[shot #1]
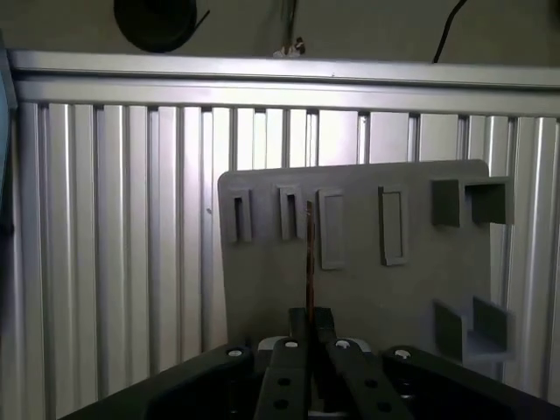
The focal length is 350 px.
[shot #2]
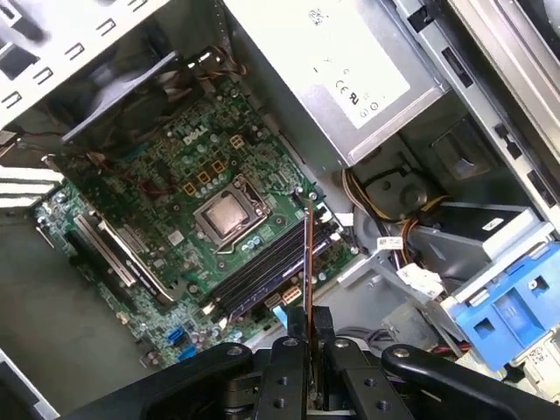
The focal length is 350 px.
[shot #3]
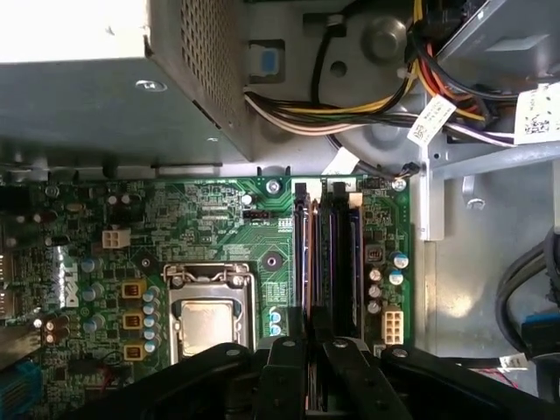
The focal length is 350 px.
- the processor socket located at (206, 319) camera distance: 200 mm.
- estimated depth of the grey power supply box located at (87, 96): 79 mm.
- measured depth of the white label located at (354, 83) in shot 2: 213 mm.
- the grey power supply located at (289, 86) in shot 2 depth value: 212 mm.
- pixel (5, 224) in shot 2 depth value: 315 mm.
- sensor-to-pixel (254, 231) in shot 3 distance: 202 mm.
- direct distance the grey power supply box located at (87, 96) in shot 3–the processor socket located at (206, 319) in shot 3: 150 mm.
